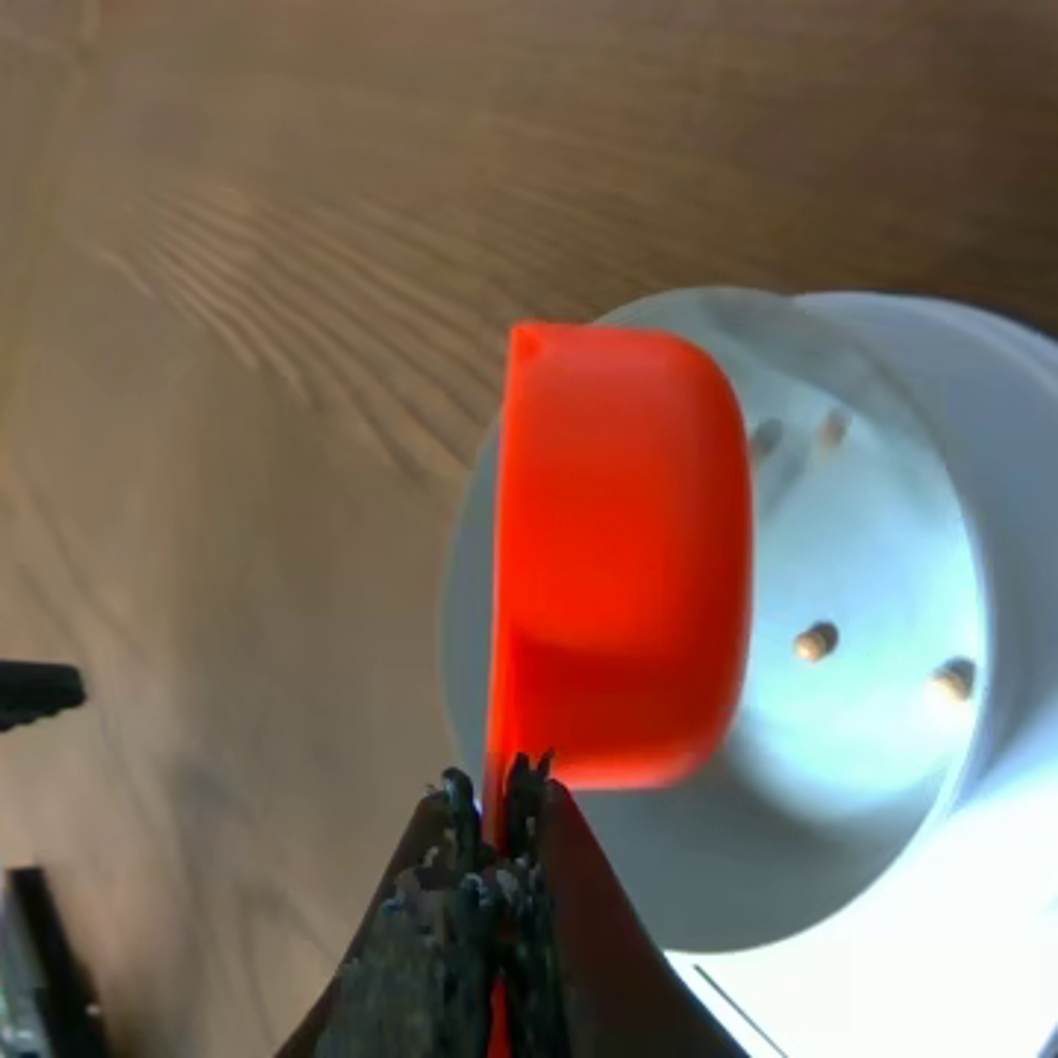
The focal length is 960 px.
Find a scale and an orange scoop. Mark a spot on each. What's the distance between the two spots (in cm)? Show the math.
Scale: at (897, 871), depth ≈ 13.4 cm
Orange scoop: at (624, 483), depth ≈ 11.0 cm
Offset in the image plane ≈ 6.8 cm
Depth offset = 13.4 − 11.0 = 2.4 cm
Distance = √(offset in the image plane² + depth offset²) = √(6.8² + 2.4²) = 7.2 cm
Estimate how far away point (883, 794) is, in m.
0.179
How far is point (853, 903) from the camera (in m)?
0.138
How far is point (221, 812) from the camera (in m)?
0.459
